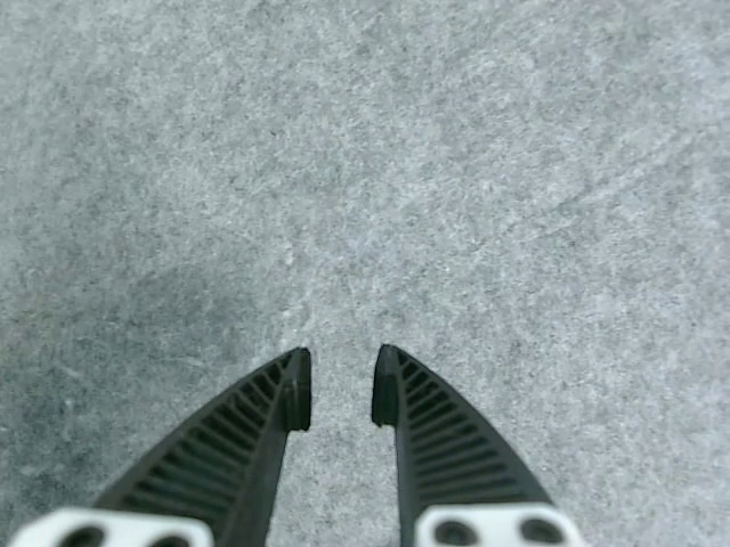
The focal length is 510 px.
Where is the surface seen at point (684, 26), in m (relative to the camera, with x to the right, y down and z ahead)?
(0.121, -0.096, 0.199)

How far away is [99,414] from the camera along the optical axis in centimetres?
24.0

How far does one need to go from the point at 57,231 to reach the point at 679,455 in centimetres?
28.7

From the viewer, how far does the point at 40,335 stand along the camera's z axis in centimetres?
24.8

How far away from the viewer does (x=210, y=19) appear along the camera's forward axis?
0.235 meters

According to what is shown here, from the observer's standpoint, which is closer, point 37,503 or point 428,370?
point 428,370

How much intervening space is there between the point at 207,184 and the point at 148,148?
3.4cm

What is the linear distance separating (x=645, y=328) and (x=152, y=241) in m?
0.214

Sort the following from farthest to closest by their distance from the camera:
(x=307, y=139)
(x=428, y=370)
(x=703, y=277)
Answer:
(x=307, y=139), (x=703, y=277), (x=428, y=370)

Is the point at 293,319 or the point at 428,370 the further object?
the point at 293,319

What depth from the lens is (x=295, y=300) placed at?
8.86 inches

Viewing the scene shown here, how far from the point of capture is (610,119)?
0.666 ft

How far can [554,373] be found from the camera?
205 millimetres

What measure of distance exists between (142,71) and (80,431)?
0.561 ft

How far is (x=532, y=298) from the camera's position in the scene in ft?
0.679

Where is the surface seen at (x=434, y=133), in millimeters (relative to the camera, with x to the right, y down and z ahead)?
(25, -59, 215)

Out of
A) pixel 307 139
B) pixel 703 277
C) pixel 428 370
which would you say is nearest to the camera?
pixel 428 370

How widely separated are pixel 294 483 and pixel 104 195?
0.523 feet

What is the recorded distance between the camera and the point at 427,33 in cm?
21.7

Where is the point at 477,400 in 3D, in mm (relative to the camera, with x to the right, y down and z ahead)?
(42, 52, 210)

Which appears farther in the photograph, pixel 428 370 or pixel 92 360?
pixel 92 360

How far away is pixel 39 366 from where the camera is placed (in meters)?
0.247

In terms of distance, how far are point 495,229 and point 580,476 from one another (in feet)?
0.337
